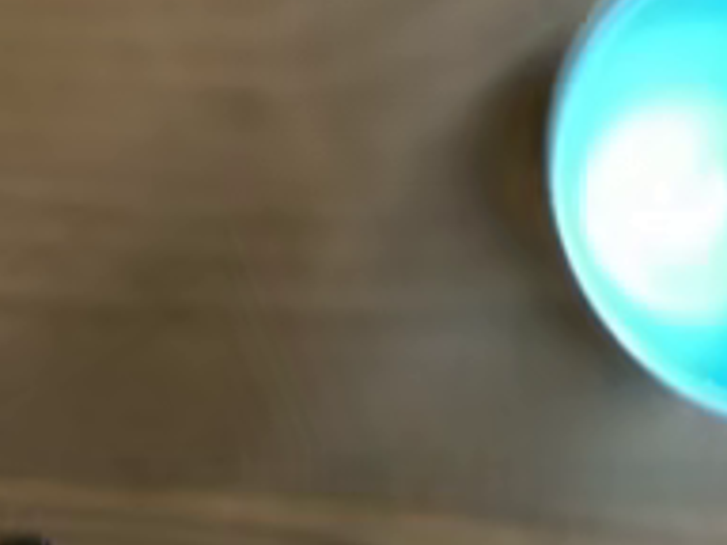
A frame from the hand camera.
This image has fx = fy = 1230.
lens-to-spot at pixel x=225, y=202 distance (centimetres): 27.5
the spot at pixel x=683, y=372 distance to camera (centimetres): 18.8
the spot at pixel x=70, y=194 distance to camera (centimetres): 27.8
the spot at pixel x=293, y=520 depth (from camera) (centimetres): 27.3
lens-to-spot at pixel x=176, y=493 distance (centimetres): 27.5
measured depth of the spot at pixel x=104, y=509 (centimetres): 27.6
